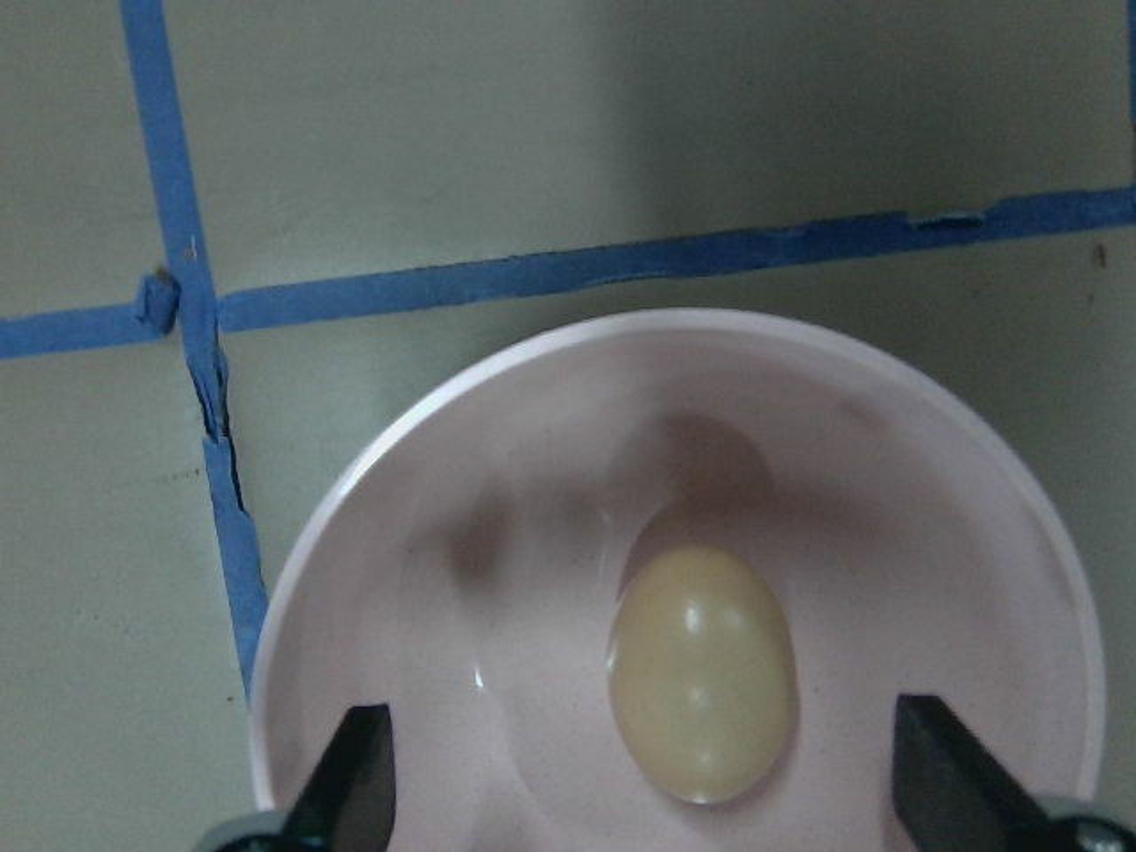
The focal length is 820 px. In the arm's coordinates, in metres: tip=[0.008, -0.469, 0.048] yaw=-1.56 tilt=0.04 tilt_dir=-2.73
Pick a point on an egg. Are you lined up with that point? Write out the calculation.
Egg: pixel (700, 648)
Where the gripper would land: (628, 680)
Gap right in the picture: about 0.015 m
Gap up in the picture: about 0.009 m
Picture right, in the arm's axes = (cos(yaw), sin(yaw)) = (cos(-1.56), sin(-1.56)) = (0.011, -1.000)
Picture up, in the arm's axes = (-sin(yaw), cos(yaw)) = (1.000, 0.011)
Move = gap right * picture right + gap up * picture up = 0.015 * (0.011, -1.000) + 0.009 * (1.000, 0.011) = (0.009, -0.015) m
Target = tip + move = (0.008, -0.469) + (0.009, -0.015) = (0.017, -0.484) m
Distance to move = sqrt(0.009^2 + (-0.015)^2) = 0.017 m
Lined up (within 0.02 m)? 0.017 < 0.02, so yes
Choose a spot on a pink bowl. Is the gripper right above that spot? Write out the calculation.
Pink bowl: pixel (455, 575)
Where the gripper would land: (628, 680)
Gap right in the picture: about -0.040 m
Gap up in the picture: about 0.017 m
Picture right, in the arm's axes = (cos(yaw), sin(yaw)) = (cos(-1.56), sin(-1.56)) = (0.011, -1.000)
Picture up, in the arm's axes = (-sin(yaw), cos(yaw)) = (1.000, 0.011)
Move = gap right * picture right + gap up * picture up = -0.040 * (0.011, -1.000) + 0.017 * (1.000, 0.011) = (0.017, 0.040) m
Target = tip + move = (0.008, -0.469) + (0.017, 0.040) = (0.025, -0.429) m
Distance to move = sqrt(0.017^2 + 0.040^2) = 0.043 m
Lined up (within 0.02 m)? 0.043 >= 0.02, so no
